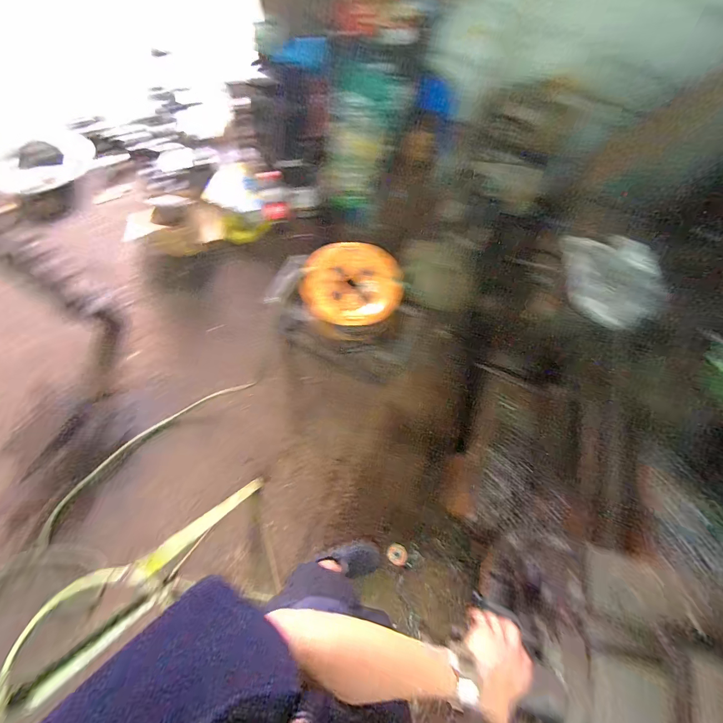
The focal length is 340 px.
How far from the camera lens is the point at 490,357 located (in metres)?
1.254

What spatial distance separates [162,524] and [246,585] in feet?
1.347

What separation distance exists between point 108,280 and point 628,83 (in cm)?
206.5

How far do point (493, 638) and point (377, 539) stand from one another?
0.943m

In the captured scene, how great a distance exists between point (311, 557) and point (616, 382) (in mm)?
1189

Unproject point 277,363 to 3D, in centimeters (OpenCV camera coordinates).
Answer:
(-37.0, 0.9, 151.1)

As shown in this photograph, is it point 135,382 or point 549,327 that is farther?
point 135,382

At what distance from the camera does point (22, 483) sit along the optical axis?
1220 millimetres

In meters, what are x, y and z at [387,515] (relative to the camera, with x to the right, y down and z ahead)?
(0.106, 0.619, 1.372)

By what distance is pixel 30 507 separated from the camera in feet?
3.897

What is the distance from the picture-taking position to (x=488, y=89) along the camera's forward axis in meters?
1.442

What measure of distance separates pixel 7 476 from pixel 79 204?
49.64 inches

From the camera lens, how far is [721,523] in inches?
27.96

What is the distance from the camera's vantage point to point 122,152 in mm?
1854

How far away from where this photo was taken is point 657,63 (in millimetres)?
1148

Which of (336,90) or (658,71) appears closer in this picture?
(658,71)

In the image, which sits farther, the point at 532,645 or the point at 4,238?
the point at 4,238

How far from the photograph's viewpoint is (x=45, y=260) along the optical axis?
1.117 meters

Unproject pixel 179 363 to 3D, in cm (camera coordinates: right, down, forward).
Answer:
(-80.5, 0.9, 151.1)

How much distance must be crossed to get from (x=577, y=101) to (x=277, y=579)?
211.9cm

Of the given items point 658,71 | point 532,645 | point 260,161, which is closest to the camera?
point 532,645

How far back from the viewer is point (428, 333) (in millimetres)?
1399

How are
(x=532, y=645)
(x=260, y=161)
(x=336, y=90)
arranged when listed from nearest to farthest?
(x=532, y=645) → (x=336, y=90) → (x=260, y=161)
